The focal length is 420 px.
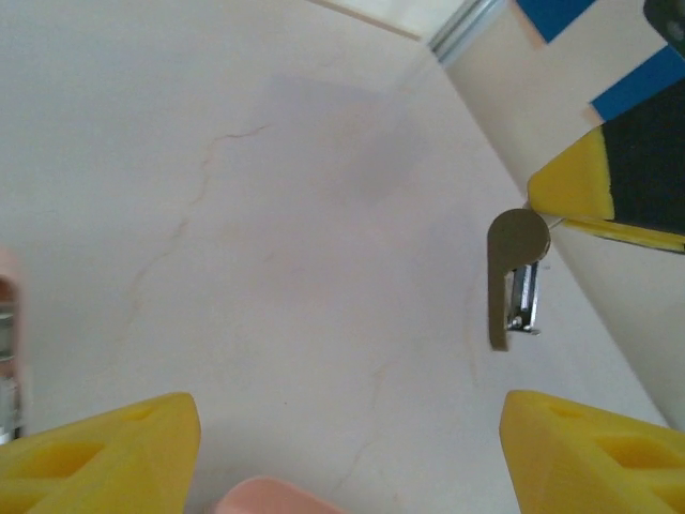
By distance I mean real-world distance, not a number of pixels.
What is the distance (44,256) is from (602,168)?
0.829ft

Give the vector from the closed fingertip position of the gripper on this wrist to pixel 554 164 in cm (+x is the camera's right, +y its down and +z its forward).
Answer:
(8.4, -7.2, 7.5)

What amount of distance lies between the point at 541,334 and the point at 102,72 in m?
0.46

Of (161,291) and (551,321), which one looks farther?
(551,321)

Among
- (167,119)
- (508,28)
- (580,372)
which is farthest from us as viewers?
(508,28)

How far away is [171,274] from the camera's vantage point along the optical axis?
0.24 meters

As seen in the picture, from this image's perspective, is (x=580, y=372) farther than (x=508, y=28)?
No

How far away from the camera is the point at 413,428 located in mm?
289

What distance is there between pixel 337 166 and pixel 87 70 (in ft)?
0.67

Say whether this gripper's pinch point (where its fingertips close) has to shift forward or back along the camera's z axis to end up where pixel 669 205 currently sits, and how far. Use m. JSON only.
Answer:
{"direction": "forward", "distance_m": 0.048}

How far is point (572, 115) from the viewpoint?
615 millimetres

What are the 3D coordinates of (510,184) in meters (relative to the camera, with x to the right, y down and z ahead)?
(0.242, -0.104, 0.608)

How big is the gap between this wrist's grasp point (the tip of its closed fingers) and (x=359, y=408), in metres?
0.19

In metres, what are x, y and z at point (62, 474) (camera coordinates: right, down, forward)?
(-0.046, 0.036, 0.069)

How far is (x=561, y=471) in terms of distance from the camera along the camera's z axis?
6.9 centimetres

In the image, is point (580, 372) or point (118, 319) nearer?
point (118, 319)

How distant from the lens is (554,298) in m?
0.51

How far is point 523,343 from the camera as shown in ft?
1.39

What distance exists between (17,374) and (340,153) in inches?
12.08

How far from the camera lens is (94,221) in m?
0.23

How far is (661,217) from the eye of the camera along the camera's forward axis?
142 mm

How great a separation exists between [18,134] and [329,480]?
0.26 meters

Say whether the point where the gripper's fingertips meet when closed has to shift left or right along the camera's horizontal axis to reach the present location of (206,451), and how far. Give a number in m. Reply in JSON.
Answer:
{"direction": "left", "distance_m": 0.070}

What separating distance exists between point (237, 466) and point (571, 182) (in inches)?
7.99

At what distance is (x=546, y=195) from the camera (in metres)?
0.17

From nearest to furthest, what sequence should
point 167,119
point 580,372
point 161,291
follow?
point 161,291 < point 167,119 < point 580,372

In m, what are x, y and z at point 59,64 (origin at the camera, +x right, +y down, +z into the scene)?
(-0.183, -0.124, 0.269)
